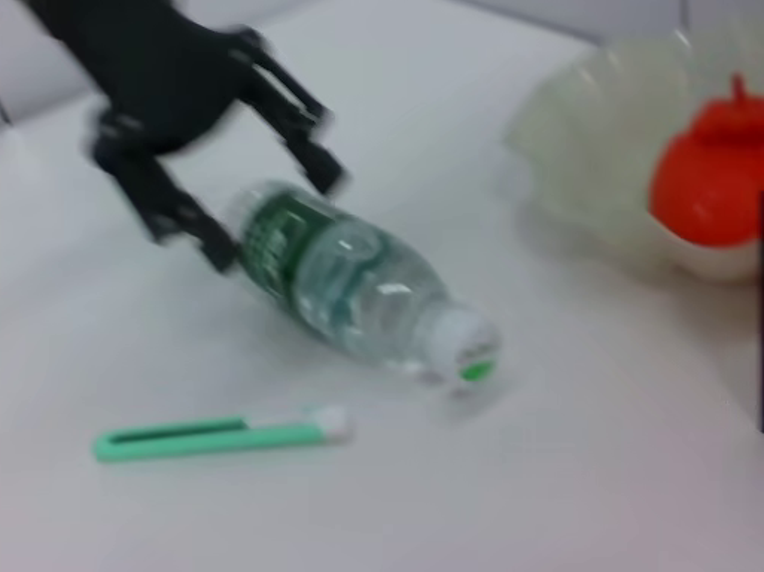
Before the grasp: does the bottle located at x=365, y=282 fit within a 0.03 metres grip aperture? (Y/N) N
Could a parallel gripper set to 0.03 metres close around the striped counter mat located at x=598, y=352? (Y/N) not in this picture
